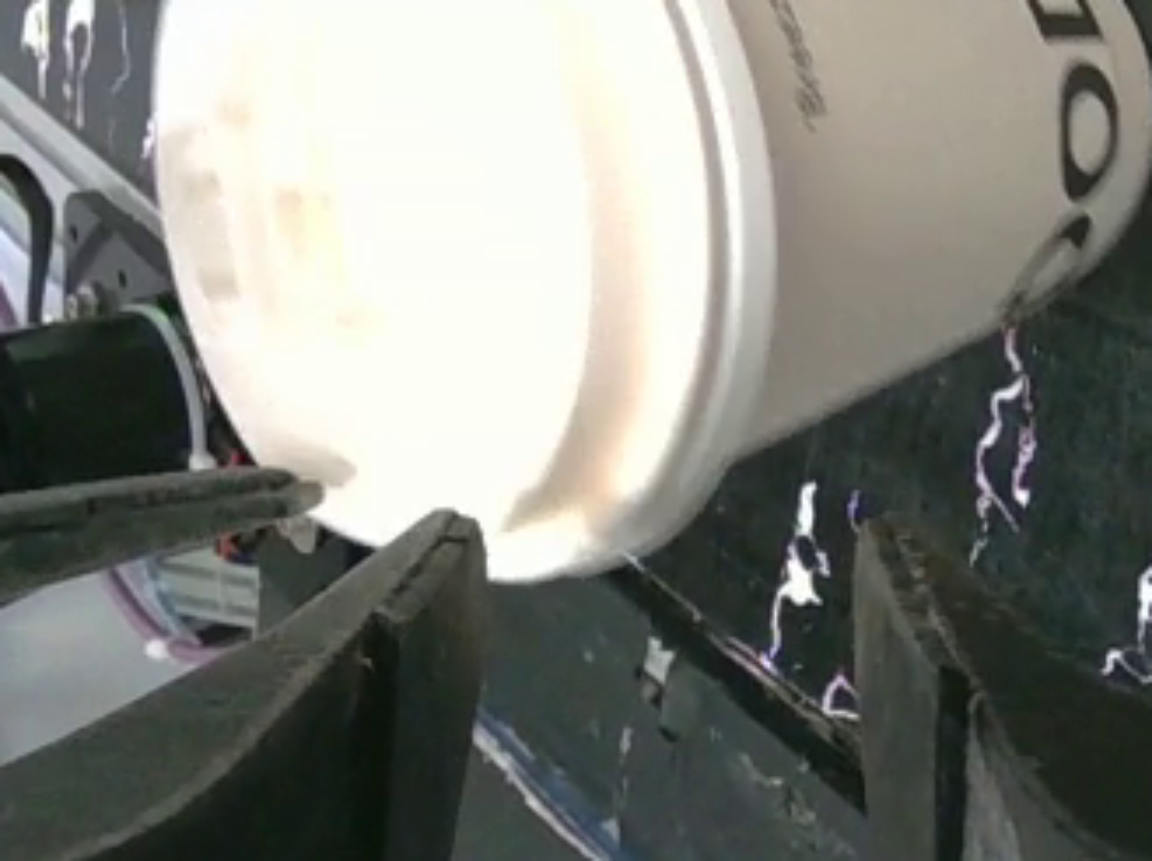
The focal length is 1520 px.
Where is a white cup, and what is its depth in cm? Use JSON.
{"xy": [656, 131], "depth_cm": 14.2}
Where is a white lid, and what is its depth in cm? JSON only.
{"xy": [460, 141], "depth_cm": 15.0}
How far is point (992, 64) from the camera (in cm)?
18.7
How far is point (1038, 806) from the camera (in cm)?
7.4
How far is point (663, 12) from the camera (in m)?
0.142
